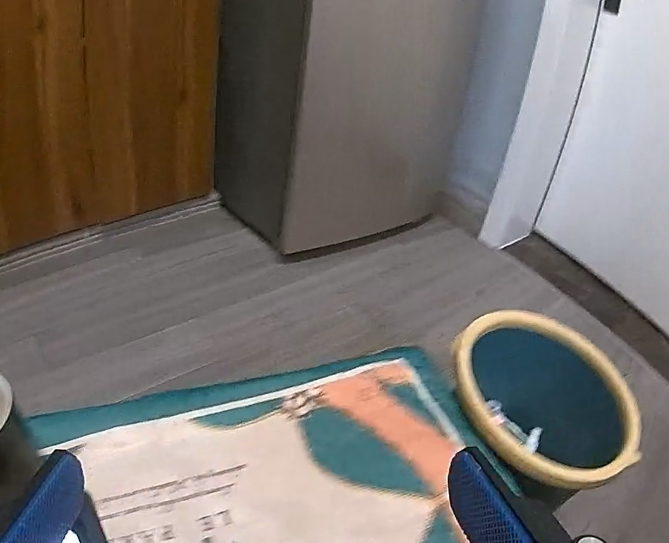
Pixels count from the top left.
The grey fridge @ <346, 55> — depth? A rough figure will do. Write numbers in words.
eighty-four centimetres

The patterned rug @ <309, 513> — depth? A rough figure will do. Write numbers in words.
thirty-four centimetres

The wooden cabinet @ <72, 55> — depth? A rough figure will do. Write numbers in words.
sixty-nine centimetres

